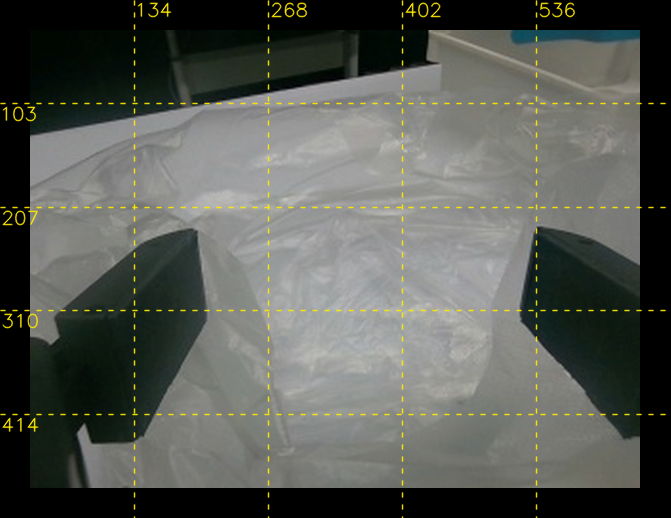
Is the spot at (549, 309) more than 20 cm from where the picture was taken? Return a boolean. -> False
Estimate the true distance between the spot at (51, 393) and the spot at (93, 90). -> 199.2 cm
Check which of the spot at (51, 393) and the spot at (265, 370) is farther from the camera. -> The spot at (265, 370)
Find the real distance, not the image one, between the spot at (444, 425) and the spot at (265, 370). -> 8.0 cm
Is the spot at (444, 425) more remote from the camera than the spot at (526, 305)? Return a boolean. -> True
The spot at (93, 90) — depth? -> 166.7 cm
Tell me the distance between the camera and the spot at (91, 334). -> 6.5 cm
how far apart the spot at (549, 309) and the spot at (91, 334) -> 9.4 cm
